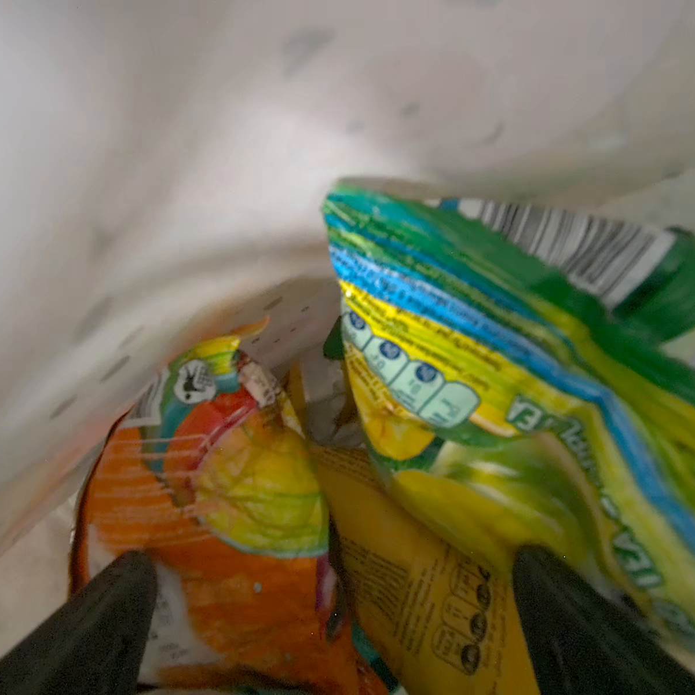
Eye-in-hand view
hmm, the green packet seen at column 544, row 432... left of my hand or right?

Right

